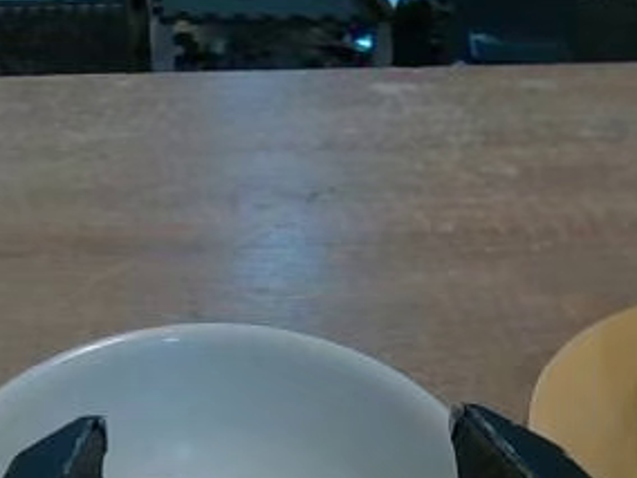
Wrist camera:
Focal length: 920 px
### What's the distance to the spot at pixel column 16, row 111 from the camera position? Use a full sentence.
Along the camera's viewing axis, the spot at pixel column 16, row 111 is 52.1 cm out.

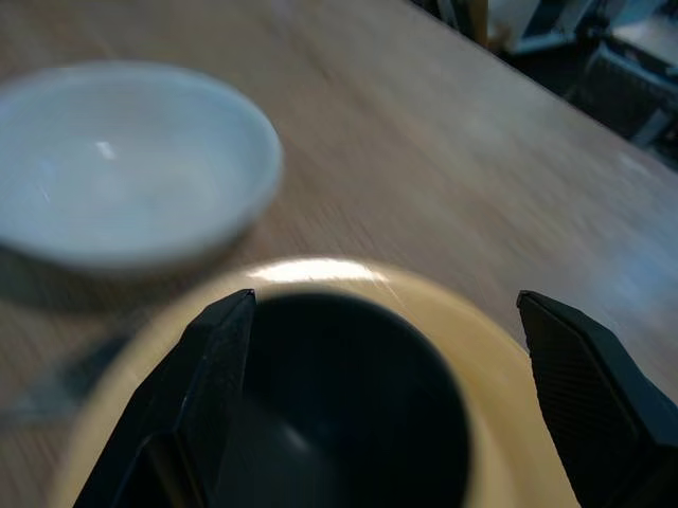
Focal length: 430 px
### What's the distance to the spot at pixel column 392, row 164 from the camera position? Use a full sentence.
Along the camera's viewing axis, the spot at pixel column 392, row 164 is 31.2 cm out.

